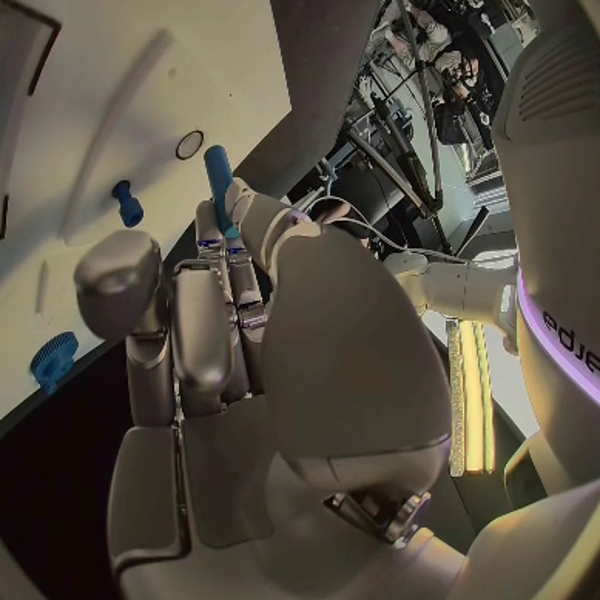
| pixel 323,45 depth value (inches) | 5.1 |
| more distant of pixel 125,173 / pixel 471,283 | pixel 471,283 |
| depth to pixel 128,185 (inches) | 3.6 |
